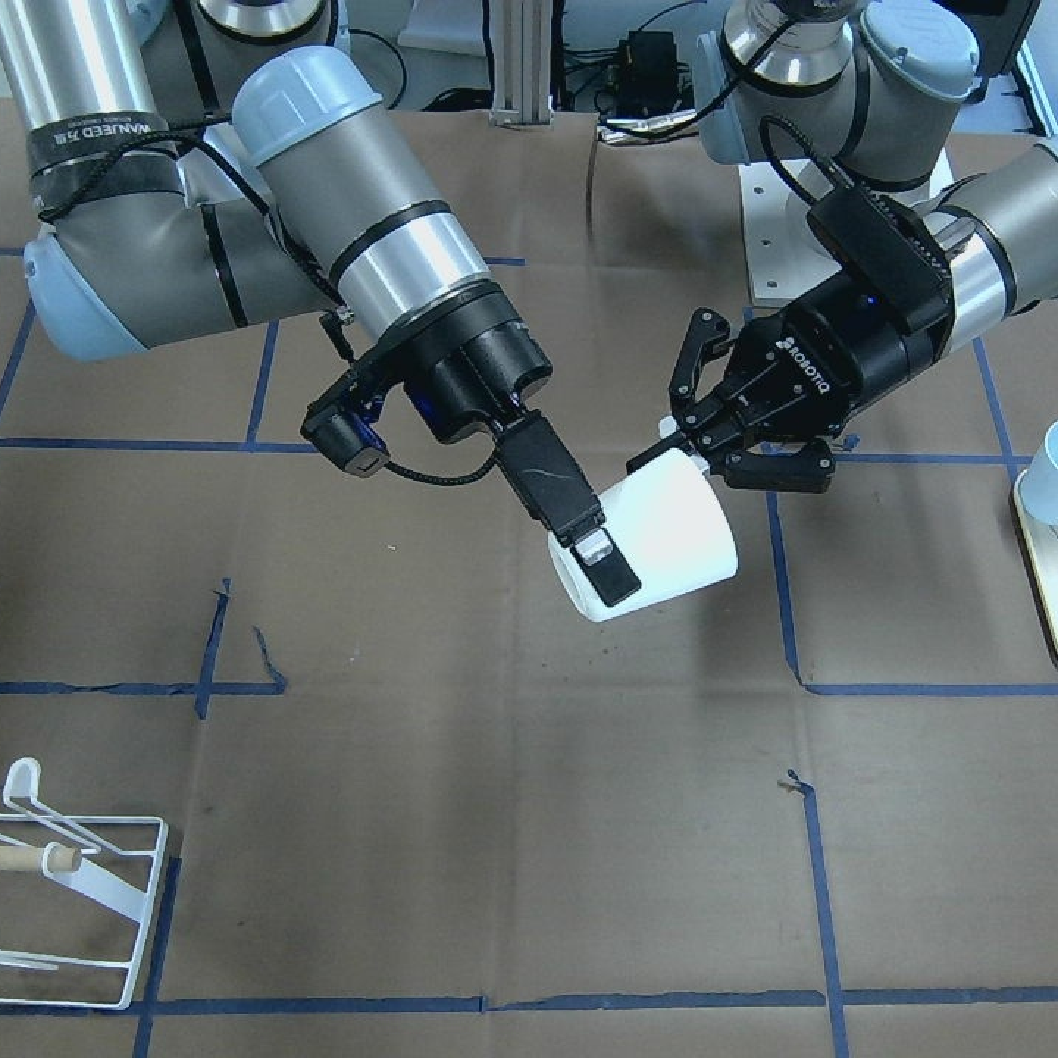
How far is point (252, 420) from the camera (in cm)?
97.8
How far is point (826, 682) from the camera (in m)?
0.868
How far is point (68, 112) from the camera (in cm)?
57.3
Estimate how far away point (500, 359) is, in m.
0.527
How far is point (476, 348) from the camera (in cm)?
52.5
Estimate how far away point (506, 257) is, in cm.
109.6
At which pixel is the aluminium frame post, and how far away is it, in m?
(522, 28), 1.091 m
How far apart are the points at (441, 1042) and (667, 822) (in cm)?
22.7
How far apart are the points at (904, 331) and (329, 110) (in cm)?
32.3
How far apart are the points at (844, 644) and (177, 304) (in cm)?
59.1
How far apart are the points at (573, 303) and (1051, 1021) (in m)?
0.768
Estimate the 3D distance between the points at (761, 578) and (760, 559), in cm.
2.0
